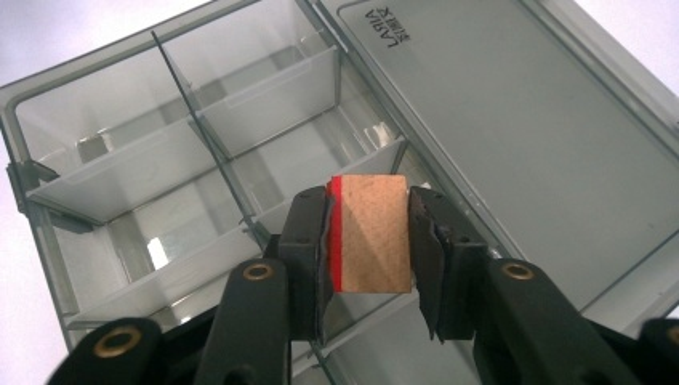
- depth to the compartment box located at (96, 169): 127 mm
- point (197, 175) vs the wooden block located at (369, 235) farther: point (197, 175)
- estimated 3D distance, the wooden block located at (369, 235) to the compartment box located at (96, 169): 105 mm
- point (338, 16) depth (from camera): 176 mm
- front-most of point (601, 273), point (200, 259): point (200, 259)
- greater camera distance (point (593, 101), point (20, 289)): point (593, 101)
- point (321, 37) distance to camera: 156 mm
